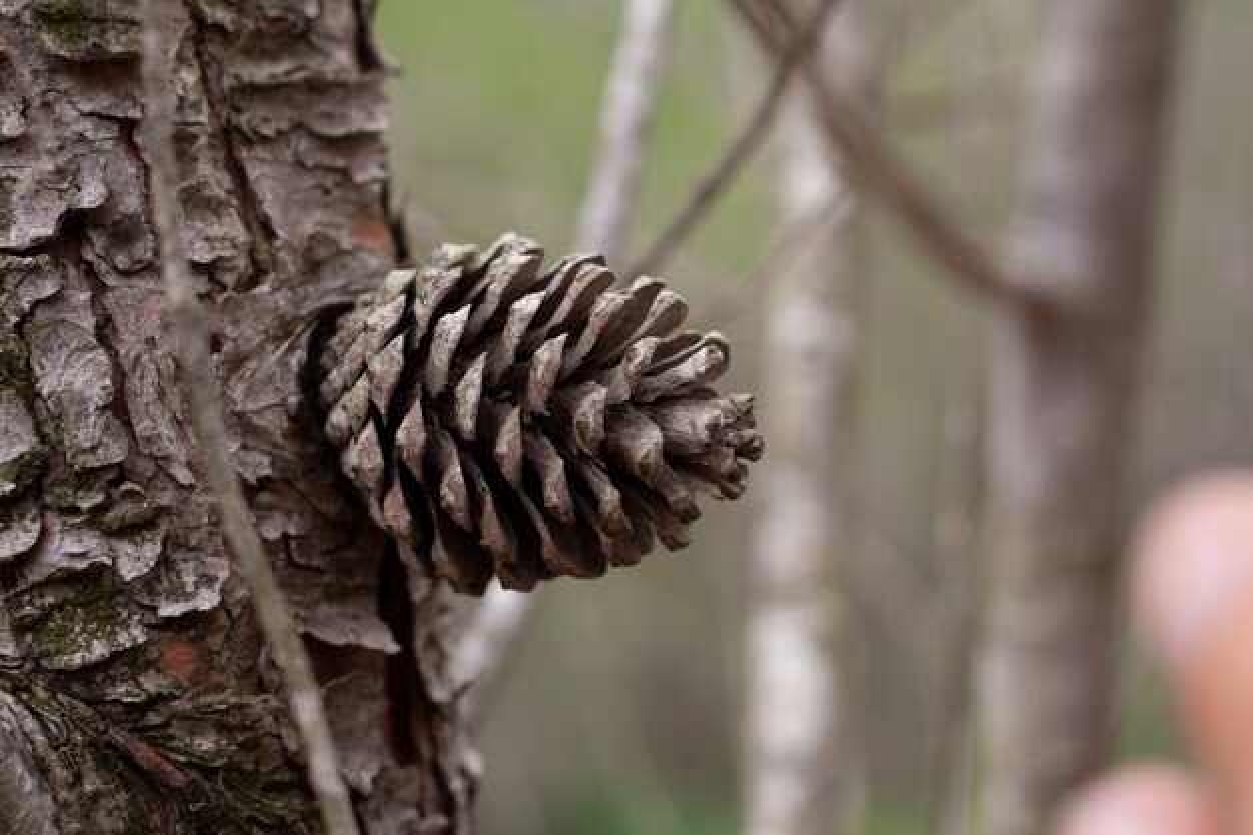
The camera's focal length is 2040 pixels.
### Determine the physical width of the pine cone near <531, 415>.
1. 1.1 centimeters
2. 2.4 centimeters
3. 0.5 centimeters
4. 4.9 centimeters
4

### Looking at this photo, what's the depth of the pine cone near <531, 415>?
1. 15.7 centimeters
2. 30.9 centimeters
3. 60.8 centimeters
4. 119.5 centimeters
2

